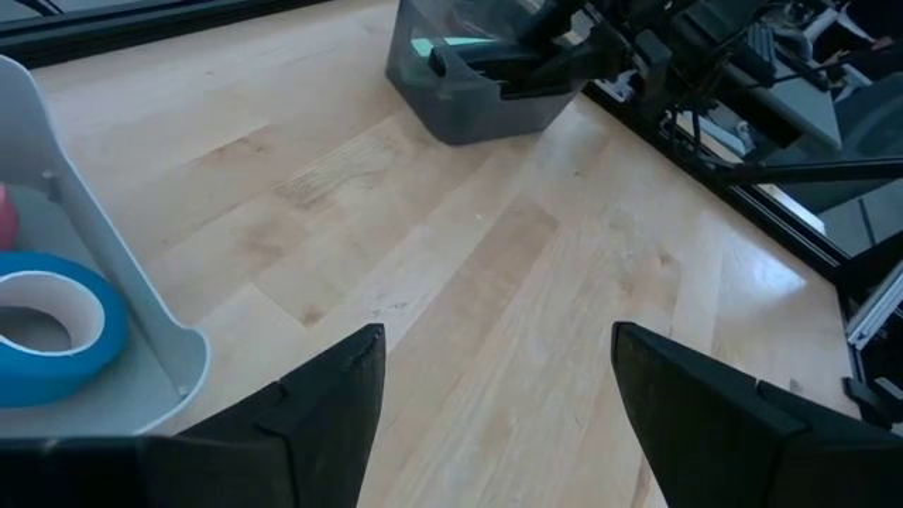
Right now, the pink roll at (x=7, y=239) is 9.0in from the gripper tips.
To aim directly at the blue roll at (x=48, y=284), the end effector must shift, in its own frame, down.
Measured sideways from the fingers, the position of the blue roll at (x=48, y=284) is 7.6in left.
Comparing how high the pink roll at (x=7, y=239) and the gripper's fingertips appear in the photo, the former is higher.
